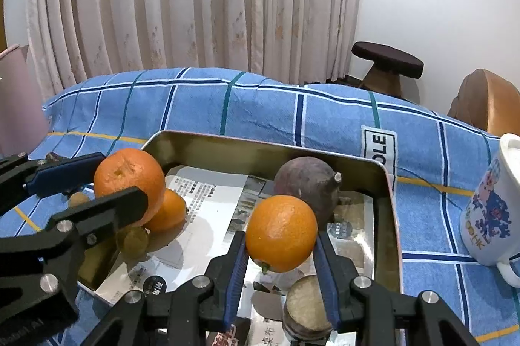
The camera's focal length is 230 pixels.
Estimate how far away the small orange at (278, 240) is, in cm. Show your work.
Physical span ≈ 3.7 cm
Edge pixels: (270, 270), (292, 196)
Apparent span = √((292 − 270)² + (270 − 196)²) = 77 px
Distance = focal length × physical span / apparent span = 230 × 3.7 / 77 = 11.1 cm
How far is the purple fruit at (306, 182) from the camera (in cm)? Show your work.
Physical span ≈ 4.6 cm
Edge pixels: (283, 164), (335, 205)
Apparent span = √((335 − 283)² + (205 − 164)²) = 66 px
Distance = focal length × physical span / apparent span = 230 × 4.6 / 66 = 16.0 cm
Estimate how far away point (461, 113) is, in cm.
110.0
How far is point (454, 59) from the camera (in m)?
1.402
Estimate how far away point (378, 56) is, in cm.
142.7
